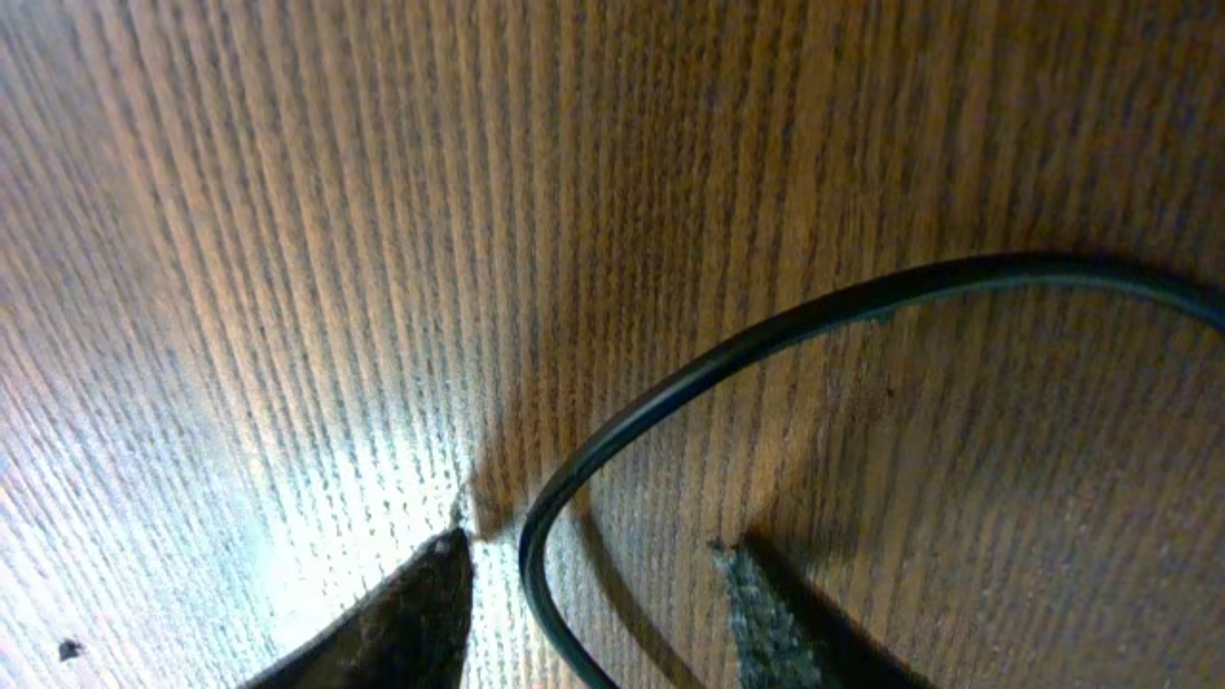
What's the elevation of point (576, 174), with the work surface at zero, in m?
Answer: 0.000 meters
